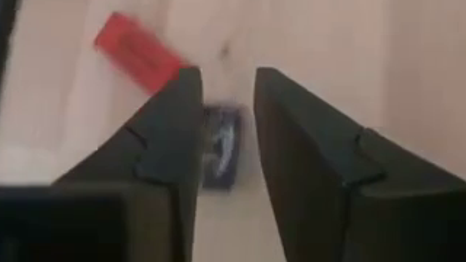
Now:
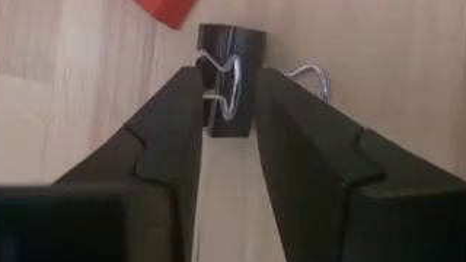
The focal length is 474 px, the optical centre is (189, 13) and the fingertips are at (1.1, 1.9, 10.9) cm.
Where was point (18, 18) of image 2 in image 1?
[29, 95]
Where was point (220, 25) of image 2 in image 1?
[210, 107]
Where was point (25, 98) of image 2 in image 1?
[33, 163]
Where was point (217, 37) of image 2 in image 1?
[209, 117]
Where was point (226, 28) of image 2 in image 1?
[215, 106]
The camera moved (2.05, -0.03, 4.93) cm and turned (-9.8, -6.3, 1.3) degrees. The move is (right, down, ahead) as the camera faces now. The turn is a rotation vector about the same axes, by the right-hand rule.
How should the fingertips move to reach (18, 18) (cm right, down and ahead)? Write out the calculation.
In image 1: (29, 95)
Lens distortion: small
Without the rotation = (29, 95) rotated by (9.8, 6.3, -1.3) degrees = (88, 15)
Disparity in x = 88 - 18 = 70 px
Pixels from centre = 88 - 189 = -101 px
Depth = (focal length × move right - pixels from centre × move ahead) / disparity = (474 × 2.05 - (-101) × 4.93) / 70 = (971.7 - (-497.93)) / 70 = 1469.63 / 70 = 21.0 cm
Right of the camera = (x - centre x) × depth / focal length = (18 - 189) × 21.0 / 474 = -7.6 cm
Down from the camera = (y - centre y) × depth / focal length = (18 - 13) × 21.0 / 474 = 0.2 cm
Offset = (right, down, depth) - fingertips = (-7.6, 0.2, 21.0) - (1.1, 1.9, 10.9) = (-8.7, -1.7, 10.1) cm
Between the fingers? no
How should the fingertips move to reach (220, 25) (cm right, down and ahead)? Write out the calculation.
In image 1: (210, 107)
Lens distortion: small
Without the rotation = (210, 107) rotated by (9.8, 6.3, -1.3) degrees = (263, 24)
Disparity in x = 263 - 220 = 43 px
Pixels from centre = 263 - 189 = 74 px
Depth = (focal length × move right - pixels from centre × move ahead) / disparity = (474 × 2.05 - 74 × 4.93) / 43 = (971.7 - 364.82) / 43 = 606.88 / 43 = 14.1 cm
Right of the camera = (x - centre x) × depth / focal length = (220 - 189) × 14.1 / 474 = 0.9 cm
Down from the camera = (y - centre y) × depth / focal length = (25 - 13) × 14.1 / 474 = 0.4 cm
Offset = (right, down, depth) - fingertips = (0.9, 0.4, 14.1) - (1.1, 1.9, 10.9) = (-0.2, -1.5, 3.2) cm
Between the fingers? no
